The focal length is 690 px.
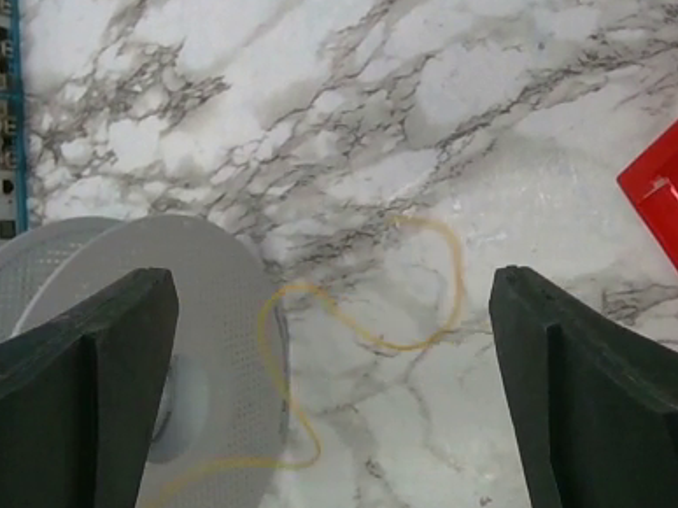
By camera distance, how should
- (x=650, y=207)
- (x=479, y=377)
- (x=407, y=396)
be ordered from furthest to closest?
(x=407, y=396), (x=479, y=377), (x=650, y=207)

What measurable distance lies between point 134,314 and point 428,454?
12.17 inches

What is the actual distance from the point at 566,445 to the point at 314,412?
35.1 centimetres

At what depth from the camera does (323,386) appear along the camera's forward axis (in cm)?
43.6

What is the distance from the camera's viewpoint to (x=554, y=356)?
10.4cm

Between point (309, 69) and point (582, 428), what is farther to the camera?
point (309, 69)

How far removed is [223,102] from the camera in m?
0.469

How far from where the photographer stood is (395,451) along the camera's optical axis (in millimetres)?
410

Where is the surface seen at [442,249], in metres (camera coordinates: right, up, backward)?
(0.058, 0.003, -0.387)

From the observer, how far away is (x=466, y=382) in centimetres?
38.4

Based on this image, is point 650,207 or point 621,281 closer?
point 650,207

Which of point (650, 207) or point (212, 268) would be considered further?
point (212, 268)

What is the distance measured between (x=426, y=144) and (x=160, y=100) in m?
0.220

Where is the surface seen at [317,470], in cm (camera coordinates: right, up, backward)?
(-1.3, -13.4, -44.1)

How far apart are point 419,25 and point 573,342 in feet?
1.060

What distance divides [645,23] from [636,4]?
0.011 m

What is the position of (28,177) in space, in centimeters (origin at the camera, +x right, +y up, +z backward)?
(-26.6, 6.6, -59.3)

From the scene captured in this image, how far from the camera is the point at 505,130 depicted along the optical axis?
363mm

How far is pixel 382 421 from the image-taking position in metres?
0.414

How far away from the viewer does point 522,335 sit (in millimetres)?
125

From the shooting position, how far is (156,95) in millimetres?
504

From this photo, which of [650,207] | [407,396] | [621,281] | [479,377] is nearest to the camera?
[650,207]

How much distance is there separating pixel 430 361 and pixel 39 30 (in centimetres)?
43.9
